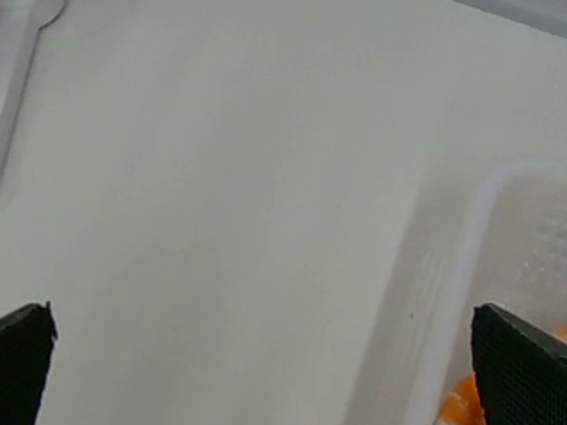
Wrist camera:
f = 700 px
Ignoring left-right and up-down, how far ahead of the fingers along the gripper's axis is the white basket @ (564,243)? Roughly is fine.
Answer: Roughly 18 cm ahead of the tips.
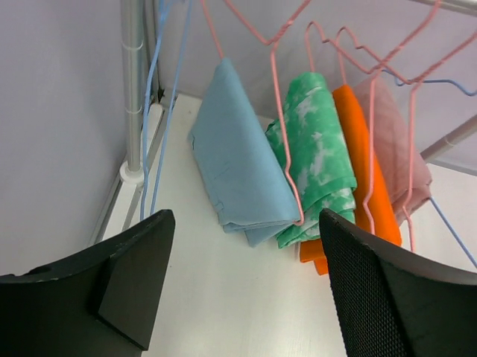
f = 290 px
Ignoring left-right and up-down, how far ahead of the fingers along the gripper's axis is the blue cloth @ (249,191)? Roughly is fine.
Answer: Roughly 18 cm ahead of the tips.
